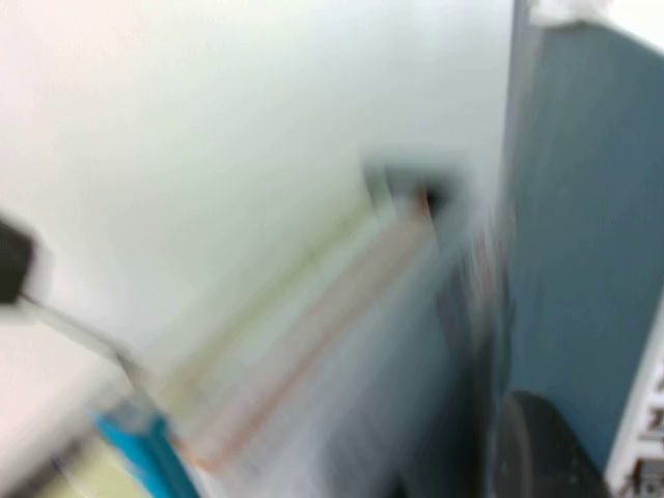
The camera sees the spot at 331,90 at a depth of 0.59 m.
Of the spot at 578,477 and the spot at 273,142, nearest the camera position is the spot at 578,477.
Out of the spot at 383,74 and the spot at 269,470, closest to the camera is the spot at 269,470.
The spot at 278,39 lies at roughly 0.56 m from the camera.
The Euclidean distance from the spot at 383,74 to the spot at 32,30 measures 0.31 m.
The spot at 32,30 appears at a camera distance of 0.55 m.
